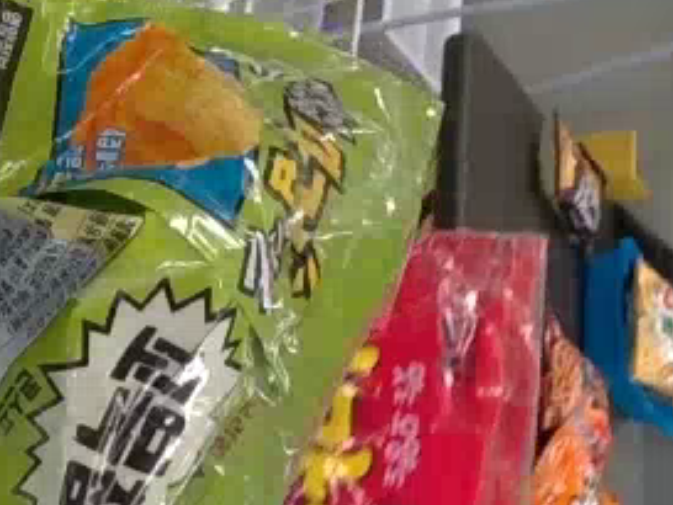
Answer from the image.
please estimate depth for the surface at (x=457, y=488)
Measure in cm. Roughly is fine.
It's roughly 33 cm from the lens.
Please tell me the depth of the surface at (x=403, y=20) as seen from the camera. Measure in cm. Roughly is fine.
The camera is 172 cm from the surface at (x=403, y=20).
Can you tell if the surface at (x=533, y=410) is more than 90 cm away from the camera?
no
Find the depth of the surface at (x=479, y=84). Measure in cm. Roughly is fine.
Depth: 134 cm.
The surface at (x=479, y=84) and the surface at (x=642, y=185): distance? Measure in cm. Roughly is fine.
55 cm or so.
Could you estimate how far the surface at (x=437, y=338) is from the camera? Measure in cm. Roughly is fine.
35 cm or so.
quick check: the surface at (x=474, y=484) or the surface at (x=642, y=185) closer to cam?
Looks like the surface at (x=474, y=484).
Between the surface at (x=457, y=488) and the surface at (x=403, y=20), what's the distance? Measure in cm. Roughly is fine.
Around 148 cm.
